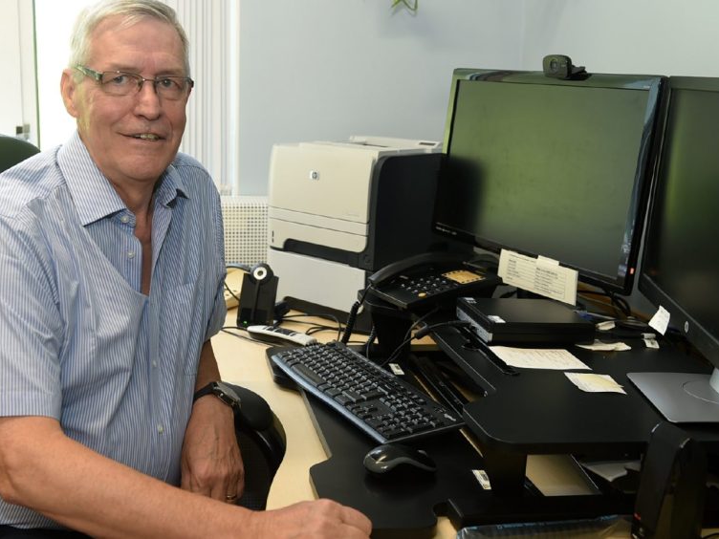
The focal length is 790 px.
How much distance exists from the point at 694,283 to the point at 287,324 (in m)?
1.00

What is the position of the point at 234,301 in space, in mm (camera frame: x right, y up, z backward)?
(-330, -85, -2079)

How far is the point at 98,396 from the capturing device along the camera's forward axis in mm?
1214

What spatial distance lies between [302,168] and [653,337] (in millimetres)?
915

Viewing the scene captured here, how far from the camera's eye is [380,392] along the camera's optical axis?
133 centimetres

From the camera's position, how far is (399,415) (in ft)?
4.11

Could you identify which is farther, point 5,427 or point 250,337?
point 250,337

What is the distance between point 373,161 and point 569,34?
2.90ft

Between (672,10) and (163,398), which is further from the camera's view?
(672,10)

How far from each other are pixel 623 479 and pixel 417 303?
0.57 m

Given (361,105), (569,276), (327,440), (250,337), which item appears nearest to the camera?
(327,440)

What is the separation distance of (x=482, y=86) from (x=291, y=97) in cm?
91

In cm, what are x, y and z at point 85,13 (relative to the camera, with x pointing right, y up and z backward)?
(-44, 41, -125)

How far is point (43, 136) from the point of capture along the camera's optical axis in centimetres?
256

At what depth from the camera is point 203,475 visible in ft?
4.47

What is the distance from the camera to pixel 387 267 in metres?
1.67

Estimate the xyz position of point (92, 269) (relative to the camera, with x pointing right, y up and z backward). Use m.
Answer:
(-0.41, 0.00, -1.20)

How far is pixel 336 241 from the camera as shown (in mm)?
1891

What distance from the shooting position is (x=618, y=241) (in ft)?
4.68

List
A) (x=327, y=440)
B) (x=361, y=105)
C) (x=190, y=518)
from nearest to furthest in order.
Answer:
(x=190, y=518) < (x=327, y=440) < (x=361, y=105)

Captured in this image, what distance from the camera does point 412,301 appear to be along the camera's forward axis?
5.05 ft

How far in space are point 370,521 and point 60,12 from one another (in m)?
2.11

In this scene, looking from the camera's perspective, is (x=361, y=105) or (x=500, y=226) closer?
(x=500, y=226)
